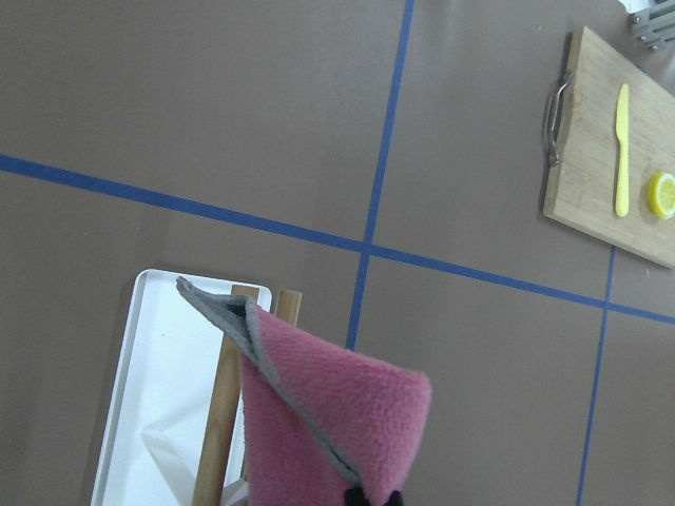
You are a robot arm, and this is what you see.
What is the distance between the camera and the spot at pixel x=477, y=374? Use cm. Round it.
around 54 centimetres

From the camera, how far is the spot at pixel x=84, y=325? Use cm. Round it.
around 34 centimetres

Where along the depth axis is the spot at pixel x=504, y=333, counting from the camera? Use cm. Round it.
around 56 centimetres

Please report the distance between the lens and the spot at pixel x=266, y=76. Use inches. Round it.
around 16 inches

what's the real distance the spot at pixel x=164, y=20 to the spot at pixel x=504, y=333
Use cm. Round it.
around 46 centimetres

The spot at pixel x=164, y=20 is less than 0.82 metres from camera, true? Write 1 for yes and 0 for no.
1

